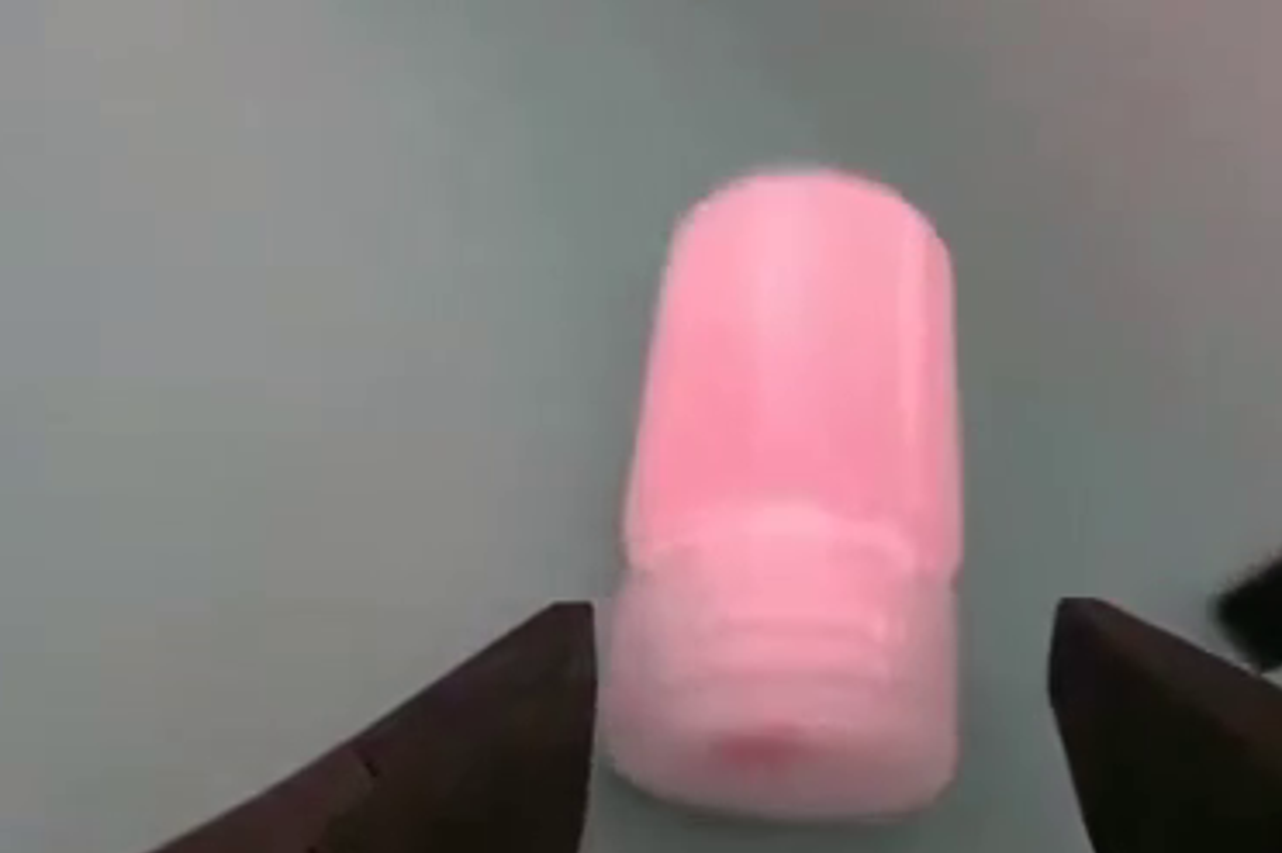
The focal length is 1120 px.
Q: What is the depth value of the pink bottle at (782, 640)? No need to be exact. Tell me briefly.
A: 0.10 m, roughly.
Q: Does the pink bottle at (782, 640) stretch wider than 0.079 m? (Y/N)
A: N.
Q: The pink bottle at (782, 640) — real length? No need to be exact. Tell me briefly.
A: Looks like 0.07 m.
